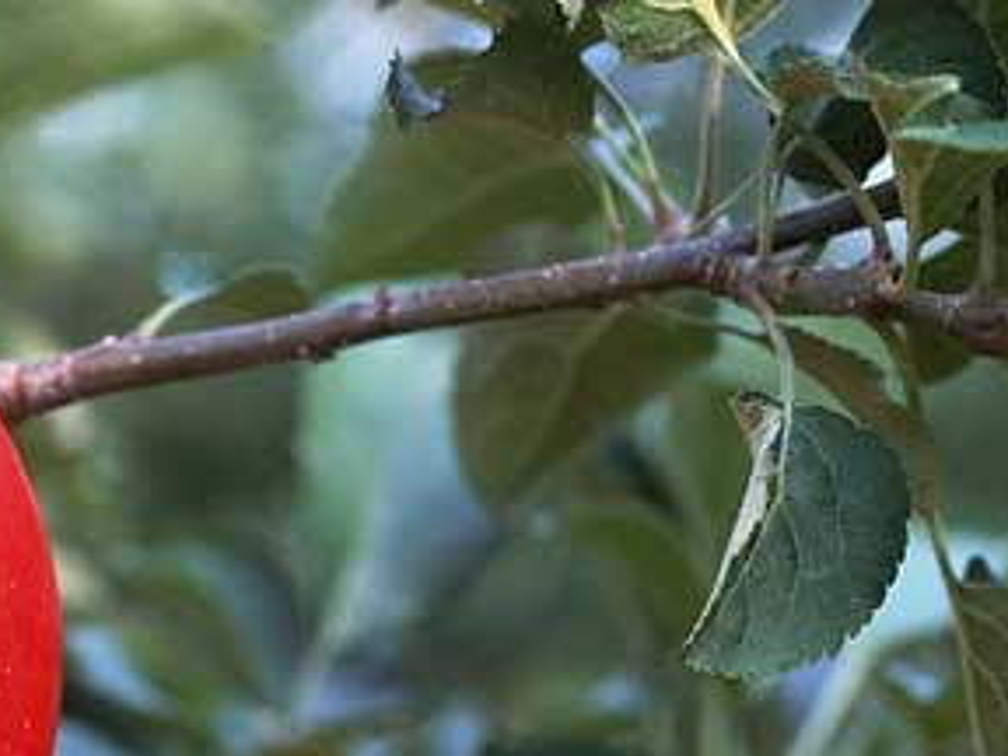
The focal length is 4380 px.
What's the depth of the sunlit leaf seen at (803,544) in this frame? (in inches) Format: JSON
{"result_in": 19.1}
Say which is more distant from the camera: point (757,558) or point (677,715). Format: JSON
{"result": "point (677,715)"}
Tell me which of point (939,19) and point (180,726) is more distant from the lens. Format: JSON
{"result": "point (180,726)"}
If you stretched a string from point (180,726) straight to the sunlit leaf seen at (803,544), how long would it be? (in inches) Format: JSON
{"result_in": 8.9}
